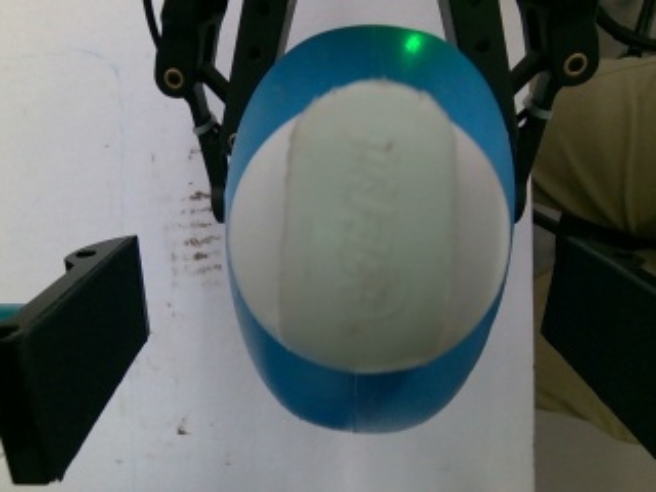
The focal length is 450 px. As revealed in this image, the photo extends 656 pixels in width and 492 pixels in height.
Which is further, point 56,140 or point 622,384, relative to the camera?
point 56,140

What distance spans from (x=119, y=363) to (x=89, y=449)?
0.321m

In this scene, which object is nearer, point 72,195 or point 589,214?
point 72,195

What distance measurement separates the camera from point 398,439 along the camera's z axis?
0.328m

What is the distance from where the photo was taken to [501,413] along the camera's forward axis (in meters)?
0.324

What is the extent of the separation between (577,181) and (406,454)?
32.5cm

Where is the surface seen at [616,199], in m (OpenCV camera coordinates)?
(0.291, -0.047, 0.464)

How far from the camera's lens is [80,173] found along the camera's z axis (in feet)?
1.113

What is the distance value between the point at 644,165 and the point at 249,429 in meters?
0.432

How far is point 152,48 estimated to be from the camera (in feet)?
1.095

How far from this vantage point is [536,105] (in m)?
0.132

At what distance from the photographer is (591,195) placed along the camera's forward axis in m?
0.470

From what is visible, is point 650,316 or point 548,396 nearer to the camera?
point 650,316

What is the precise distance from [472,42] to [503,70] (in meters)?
0.011

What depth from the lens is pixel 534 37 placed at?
12.4 centimetres

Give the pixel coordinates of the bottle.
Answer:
[372,400]

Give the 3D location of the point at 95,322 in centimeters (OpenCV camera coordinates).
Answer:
(-4.4, 1.4, 8.1)

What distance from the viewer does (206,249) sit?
0.334 meters
